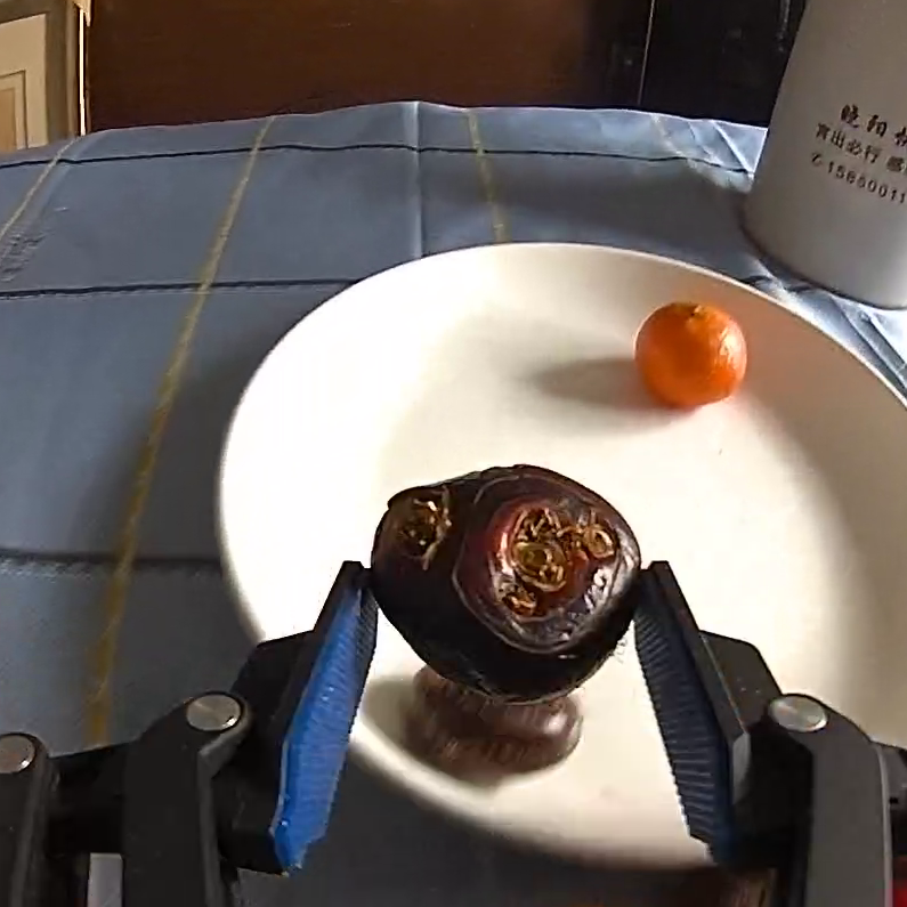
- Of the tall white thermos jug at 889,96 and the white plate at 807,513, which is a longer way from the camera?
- the tall white thermos jug
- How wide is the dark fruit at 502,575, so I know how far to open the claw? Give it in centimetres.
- 4.5 centimetres
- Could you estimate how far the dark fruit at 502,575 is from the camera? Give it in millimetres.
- 109 millimetres
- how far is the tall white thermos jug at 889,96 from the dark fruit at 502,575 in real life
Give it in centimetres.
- 35.2 centimetres
